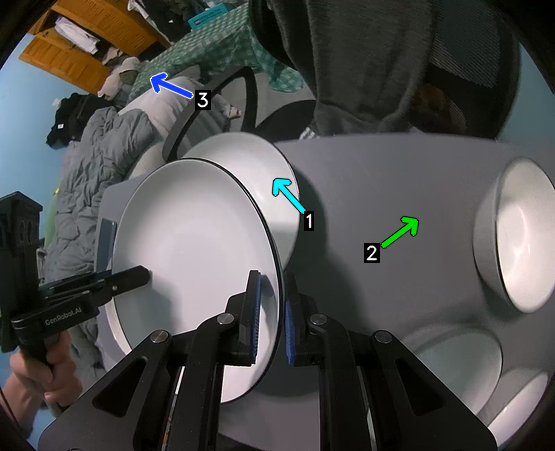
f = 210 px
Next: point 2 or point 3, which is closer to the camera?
point 2
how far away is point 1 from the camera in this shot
16.3 cm
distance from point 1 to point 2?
11.8 cm
